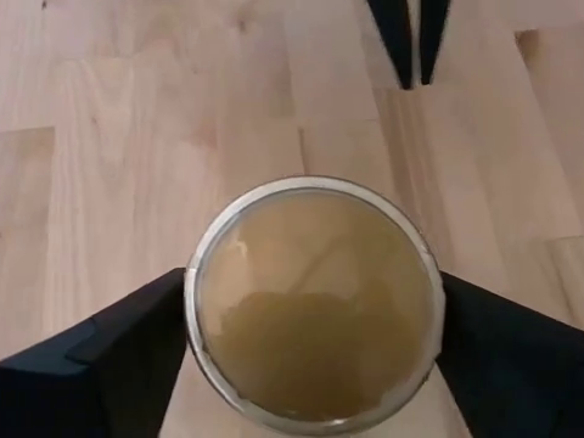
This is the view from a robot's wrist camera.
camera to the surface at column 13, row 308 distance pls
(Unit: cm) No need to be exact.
Approximately 19 centimeters
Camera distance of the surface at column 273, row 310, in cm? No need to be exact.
Approximately 9 centimeters
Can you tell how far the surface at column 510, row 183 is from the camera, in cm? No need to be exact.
Approximately 22 centimeters
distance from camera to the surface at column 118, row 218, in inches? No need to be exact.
Approximately 8 inches
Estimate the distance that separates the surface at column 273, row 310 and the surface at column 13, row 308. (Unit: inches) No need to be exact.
Approximately 7 inches
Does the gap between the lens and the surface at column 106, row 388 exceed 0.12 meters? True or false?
False
